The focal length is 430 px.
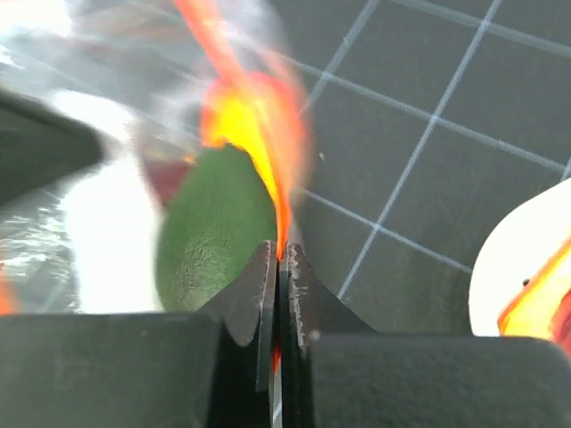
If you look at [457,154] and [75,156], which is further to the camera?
[457,154]

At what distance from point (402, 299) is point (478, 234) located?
0.252ft

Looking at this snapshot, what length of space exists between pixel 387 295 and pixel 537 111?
0.197 meters

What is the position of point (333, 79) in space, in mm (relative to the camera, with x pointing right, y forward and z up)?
(44, 387, 122)

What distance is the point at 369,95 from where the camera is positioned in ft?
1.236

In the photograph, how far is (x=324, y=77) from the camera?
38.9 centimetres

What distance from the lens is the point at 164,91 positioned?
1.383 ft

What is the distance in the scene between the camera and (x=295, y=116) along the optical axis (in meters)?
0.381

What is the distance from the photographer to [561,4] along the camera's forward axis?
0.377 metres

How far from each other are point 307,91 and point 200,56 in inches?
4.69

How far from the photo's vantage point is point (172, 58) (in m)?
0.427

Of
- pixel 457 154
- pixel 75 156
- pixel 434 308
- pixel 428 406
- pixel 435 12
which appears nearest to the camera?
pixel 428 406

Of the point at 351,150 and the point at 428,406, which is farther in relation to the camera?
the point at 351,150

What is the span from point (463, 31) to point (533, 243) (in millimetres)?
220

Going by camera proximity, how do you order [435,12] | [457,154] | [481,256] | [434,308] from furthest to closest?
[435,12]
[457,154]
[434,308]
[481,256]

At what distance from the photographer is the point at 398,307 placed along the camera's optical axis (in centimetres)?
31.8

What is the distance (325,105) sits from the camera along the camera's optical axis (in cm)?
38.0

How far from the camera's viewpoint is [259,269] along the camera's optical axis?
0.377 ft

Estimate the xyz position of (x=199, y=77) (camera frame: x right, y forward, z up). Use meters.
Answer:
(-0.084, 0.416, 0.133)

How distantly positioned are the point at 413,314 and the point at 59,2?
1.901ft

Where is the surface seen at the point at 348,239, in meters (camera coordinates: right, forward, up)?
(0.049, 0.339, -0.020)

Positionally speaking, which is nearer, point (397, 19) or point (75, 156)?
point (75, 156)

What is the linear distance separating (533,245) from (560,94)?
159mm
